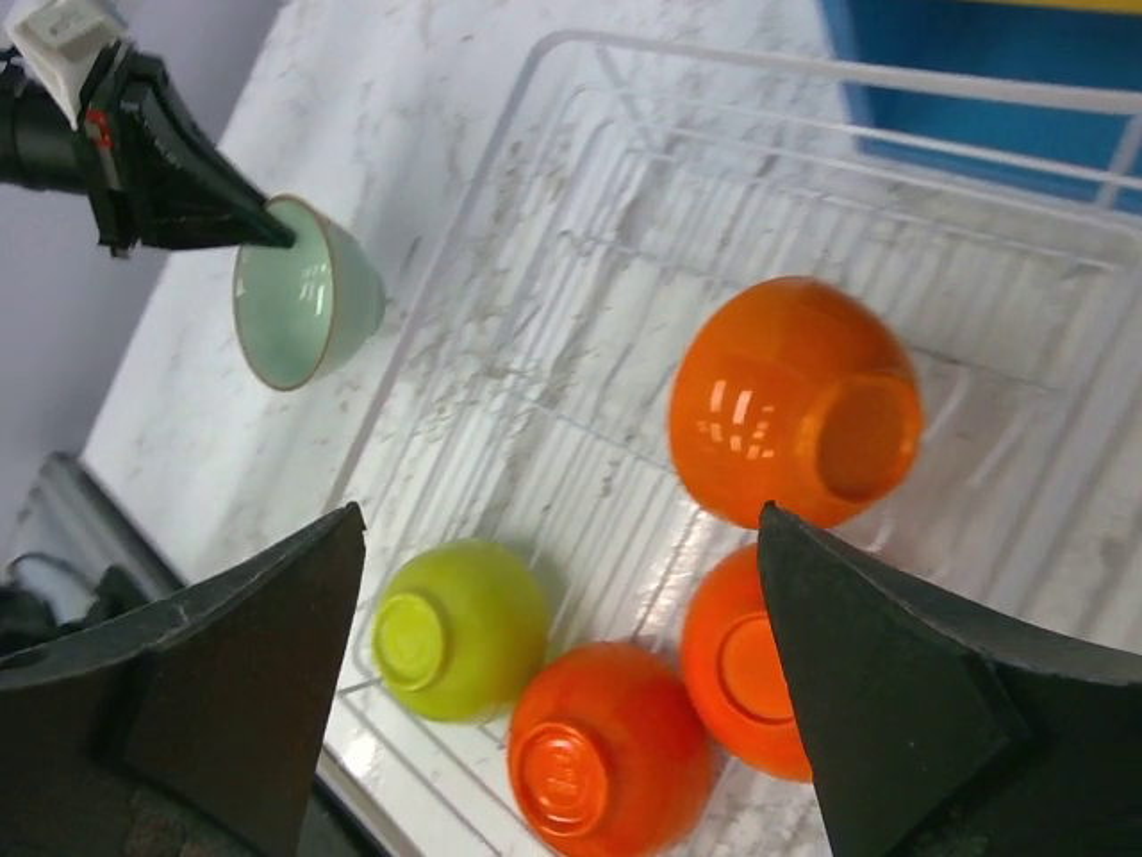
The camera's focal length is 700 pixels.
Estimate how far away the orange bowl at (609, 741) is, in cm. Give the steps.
Actual span ≈ 10.1 cm
Edge pixels: (509, 749), (712, 749)
Apparent span = 712 − 509 = 203 px
Distance from the camera = focal length × actual span ÷ apparent span = 700 × 10.1 ÷ 203 = 34.8 cm
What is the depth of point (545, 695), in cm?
35.2
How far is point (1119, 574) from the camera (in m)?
0.299
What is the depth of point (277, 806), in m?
0.107
